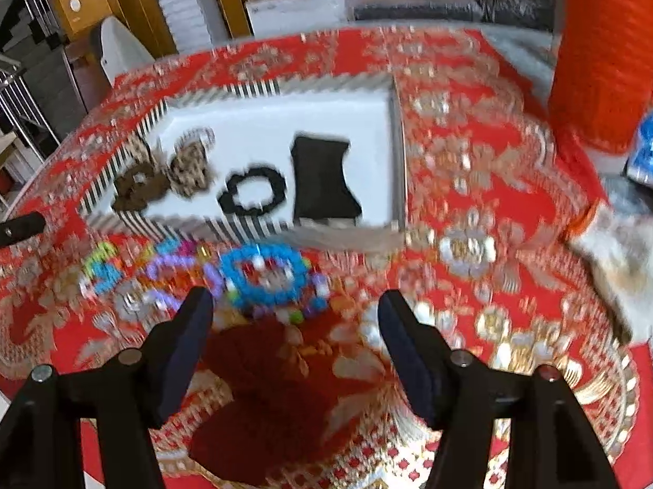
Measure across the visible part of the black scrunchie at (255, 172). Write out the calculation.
Real size ≈ 5.8 cm
Opposite edges: (225, 189), (285, 193)
Apparent size = √((285 - 225)² + (193 - 189)²) = 60 px
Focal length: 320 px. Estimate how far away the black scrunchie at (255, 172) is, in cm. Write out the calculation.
Distance = focal length · real size / apparent size = 320 · 5.8 / 60 = 30.9 cm
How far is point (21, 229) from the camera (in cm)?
17.9
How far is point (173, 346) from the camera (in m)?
0.082
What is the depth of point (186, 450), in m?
0.158
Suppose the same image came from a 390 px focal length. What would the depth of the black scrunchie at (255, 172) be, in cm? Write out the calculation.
Distance = focal length · real size / apparent size = 390 · 5.8 / 60 = 37.7 cm
